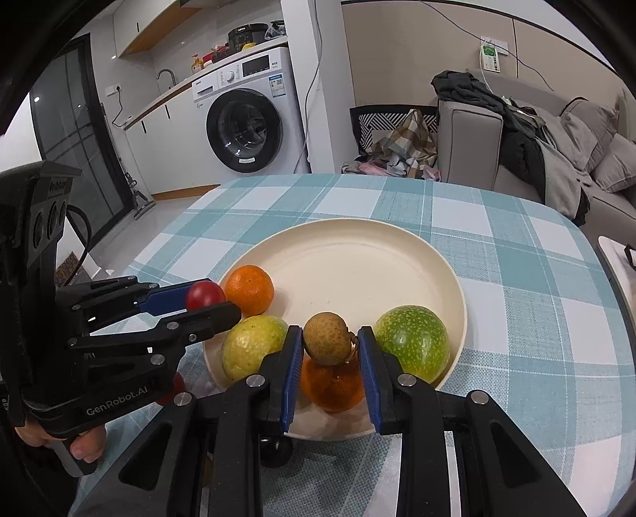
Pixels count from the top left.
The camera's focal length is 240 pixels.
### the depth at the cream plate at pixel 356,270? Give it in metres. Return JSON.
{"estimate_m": 0.217}

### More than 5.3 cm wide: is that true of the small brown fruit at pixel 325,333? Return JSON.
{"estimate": false}

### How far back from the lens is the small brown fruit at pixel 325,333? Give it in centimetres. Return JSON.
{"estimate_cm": 10.8}

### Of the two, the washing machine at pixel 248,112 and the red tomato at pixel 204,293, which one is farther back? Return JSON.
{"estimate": "washing machine"}

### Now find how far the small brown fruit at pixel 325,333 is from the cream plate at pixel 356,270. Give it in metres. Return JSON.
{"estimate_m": 0.116}

